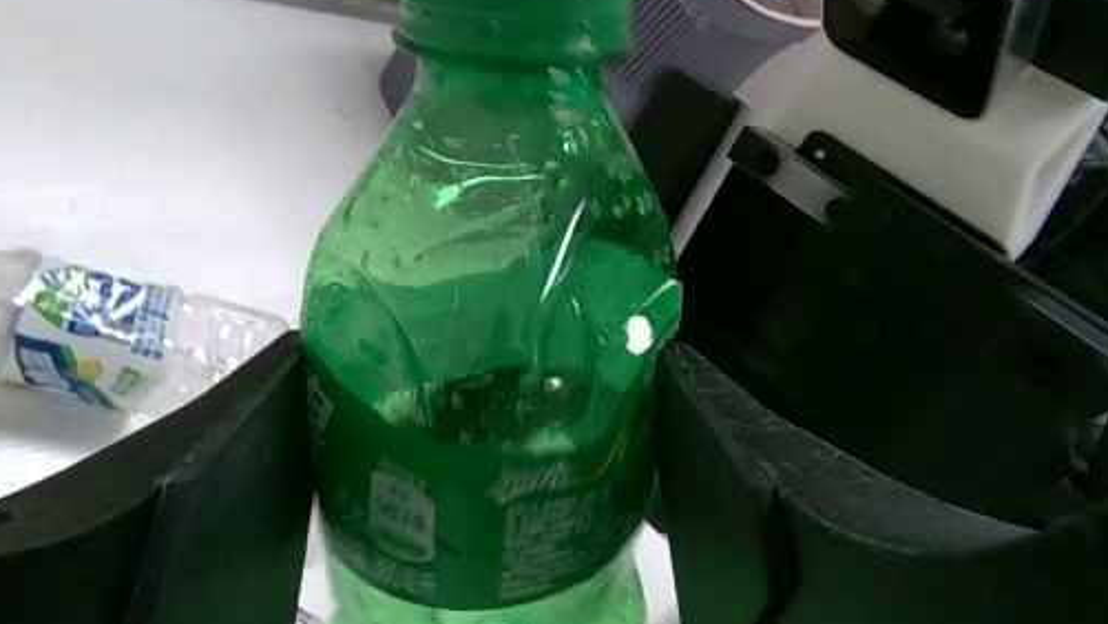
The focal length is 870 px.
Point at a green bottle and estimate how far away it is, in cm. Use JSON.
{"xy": [492, 295], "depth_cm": 11.3}
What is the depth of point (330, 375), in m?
0.123
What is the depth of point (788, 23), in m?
0.598
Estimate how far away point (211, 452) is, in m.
0.092
